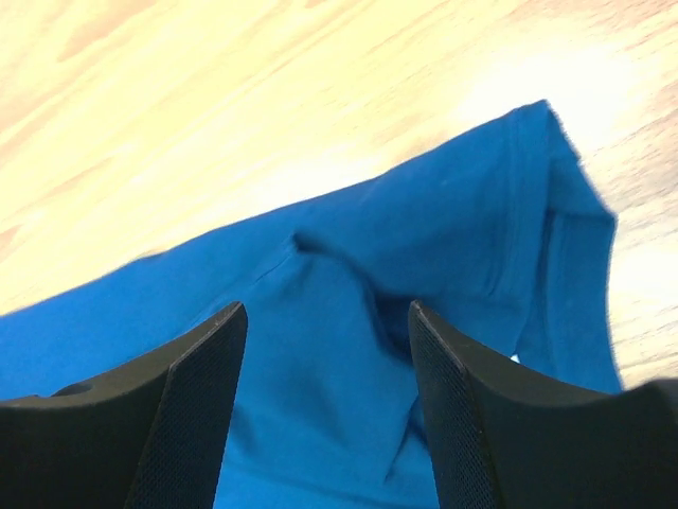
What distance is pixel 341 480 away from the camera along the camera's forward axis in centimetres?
23.0

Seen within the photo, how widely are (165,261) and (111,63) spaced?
0.125 m

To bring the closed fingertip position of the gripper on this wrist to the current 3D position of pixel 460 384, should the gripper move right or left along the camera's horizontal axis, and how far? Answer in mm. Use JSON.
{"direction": "right", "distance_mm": 31}

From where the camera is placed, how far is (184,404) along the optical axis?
0.307ft

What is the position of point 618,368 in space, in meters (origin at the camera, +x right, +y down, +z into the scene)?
(0.122, 0.049, 0.181)

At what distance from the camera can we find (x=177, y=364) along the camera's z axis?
0.091 metres

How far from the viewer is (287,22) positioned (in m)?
0.206

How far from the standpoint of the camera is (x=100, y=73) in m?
0.250

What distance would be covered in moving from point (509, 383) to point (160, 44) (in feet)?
0.820

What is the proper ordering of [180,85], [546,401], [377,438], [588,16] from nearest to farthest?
[546,401] < [588,16] < [377,438] < [180,85]

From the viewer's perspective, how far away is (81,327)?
0.282 m

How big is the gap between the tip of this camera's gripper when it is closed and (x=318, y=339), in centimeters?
6.2

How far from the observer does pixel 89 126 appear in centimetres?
25.9

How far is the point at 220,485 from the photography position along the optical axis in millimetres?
264

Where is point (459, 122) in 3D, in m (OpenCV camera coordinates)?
(0.053, -0.060, 0.187)

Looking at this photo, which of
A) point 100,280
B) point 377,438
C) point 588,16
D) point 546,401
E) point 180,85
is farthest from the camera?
point 100,280

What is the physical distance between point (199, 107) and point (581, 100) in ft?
0.619

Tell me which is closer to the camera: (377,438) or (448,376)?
(448,376)

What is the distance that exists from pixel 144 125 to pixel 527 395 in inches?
9.89

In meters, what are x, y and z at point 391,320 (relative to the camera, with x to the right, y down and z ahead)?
(0.023, 0.030, 0.197)

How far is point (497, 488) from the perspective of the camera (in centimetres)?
6.8

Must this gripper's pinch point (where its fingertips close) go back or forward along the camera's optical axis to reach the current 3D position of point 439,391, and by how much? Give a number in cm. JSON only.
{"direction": "back", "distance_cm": 4.2}

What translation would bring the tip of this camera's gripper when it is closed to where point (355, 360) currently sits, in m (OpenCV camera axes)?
(0.013, 0.030, 0.053)

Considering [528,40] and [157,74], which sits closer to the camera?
[528,40]

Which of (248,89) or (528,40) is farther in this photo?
(248,89)

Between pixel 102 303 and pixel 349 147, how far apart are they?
0.624ft

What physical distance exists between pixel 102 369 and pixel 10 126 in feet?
0.585
